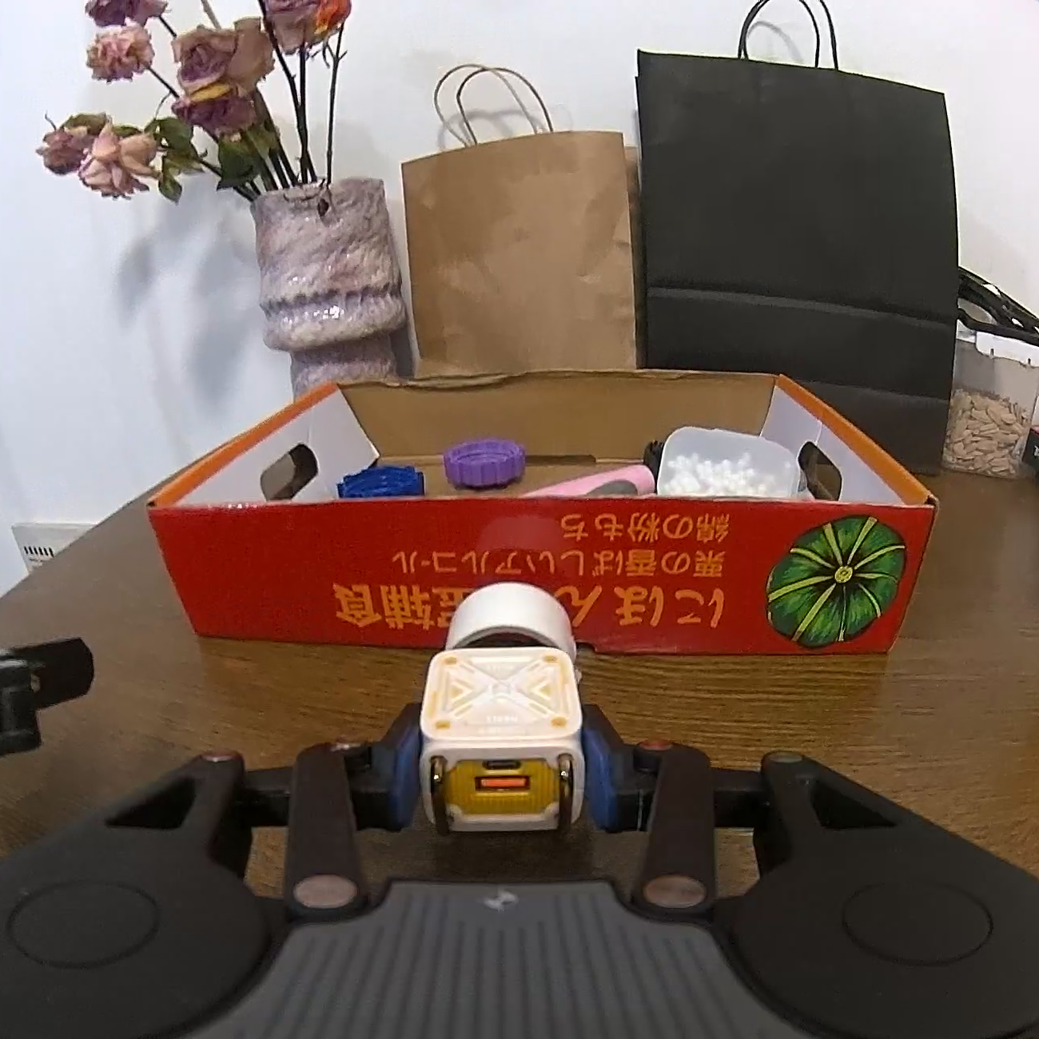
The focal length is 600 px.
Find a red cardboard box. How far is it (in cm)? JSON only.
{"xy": [542, 576], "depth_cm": 21.8}
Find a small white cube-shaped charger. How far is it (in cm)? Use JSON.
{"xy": [499, 719], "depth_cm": 12.7}
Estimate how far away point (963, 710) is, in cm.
18.3
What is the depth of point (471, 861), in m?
0.158
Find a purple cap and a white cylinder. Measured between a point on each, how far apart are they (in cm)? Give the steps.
Purple cap: at (483, 462), depth ≈ 37.9 cm
White cylinder: at (509, 615), depth ≈ 19.3 cm
Gap across the image ≈ 8.8 cm
Depth gap = 37.9 - 19.3 = 18.6 cm
Distance = sqrt(gap across the image^2 + depth gap^2) = sqrt(8.8^2 + 18.6^2) = 20.6 cm
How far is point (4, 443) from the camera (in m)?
0.819
